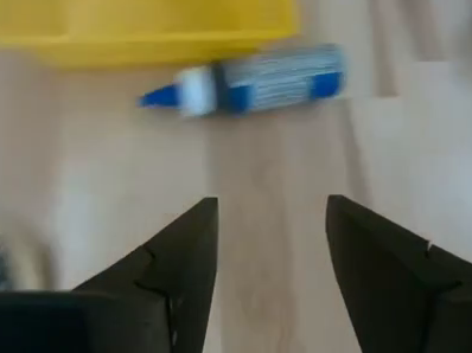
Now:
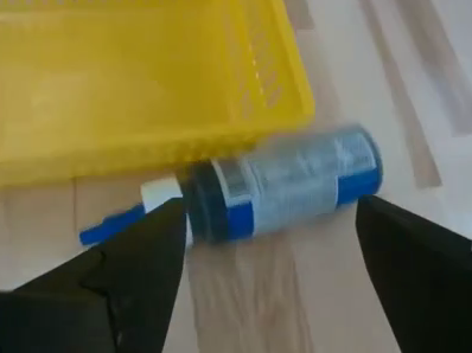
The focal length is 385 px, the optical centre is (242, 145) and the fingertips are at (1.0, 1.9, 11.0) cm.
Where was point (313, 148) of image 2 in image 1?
[298, 56]
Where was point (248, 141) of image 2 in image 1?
[252, 45]
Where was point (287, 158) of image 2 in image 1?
[279, 61]
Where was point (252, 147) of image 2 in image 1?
[255, 50]
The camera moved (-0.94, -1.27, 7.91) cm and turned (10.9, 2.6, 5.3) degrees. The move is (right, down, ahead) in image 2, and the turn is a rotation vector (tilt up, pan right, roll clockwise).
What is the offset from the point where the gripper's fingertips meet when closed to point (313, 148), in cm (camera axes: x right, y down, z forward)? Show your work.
In image 1: (298, 56)
Lens distortion: small
Without the rotation = (298, 56) rotated by (-10.9, -2.6, -5.3) degrees = (274, 127)
Disparity in x = 274 - 313 = -39 px
Pixels from centre = 274 - 242 = 32 px
Depth = (focal length * move right - pixels from centre * move ahead) / disparity = (385 * (-0.94) - 32 * 7.91) / (-39) = (-361.9 - 253.12) / (-39) = -615.02 / (-39) = 15.8 cm
Right of the camera = (x - centre x) * depth / focal length = (313 - 242) * 15.8 / 385 = 2.9 cm
Down from the camera = (y - centre y) * depth / focal length = (148 - 145) * 15.8 / 385 = 0.1 cm
From the fingertips = (right, down, depth) - fingertips = (2.9, 0.1, 15.8) - (1.0, 1.9, 11.0) = (1.9, -1.8, 4.8) cm
Between the fingers? no
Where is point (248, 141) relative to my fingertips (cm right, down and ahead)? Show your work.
In image 1: (252, 45)
Lens distortion: small
Without the rotation = (252, 45) rotated by (-10.9, -2.6, -5.3) degrees = (229, 121)
Disparity in y = 121 - 141 = -20 px
Pixels from centre = 121 - 145 = -24 px
Depth = (focal length * move down - pixels from centre * move ahead) / disparity = (385 * (-1.27) - (-24) * 7.91) / (-20) = (-488.95 - (-189.84)) / (-20) = -299.11 / (-20) = 15.0 cm
Right of the camera = (x - centre x) * depth / focal length = (248 - 242) * 15.0 / 385 = 0.2 cm
Down from the camera = (y - centre y) * depth / focal length = (141 - 145) * 15.0 / 385 = -0.2 cm
From the fingertips = (right, down, depth) - fingertips = (0.2, -0.2, 15.0) - (1.0, 1.9, 11.0) = (-0.8, -2.1, 4.0) cm
Between the fingers? no
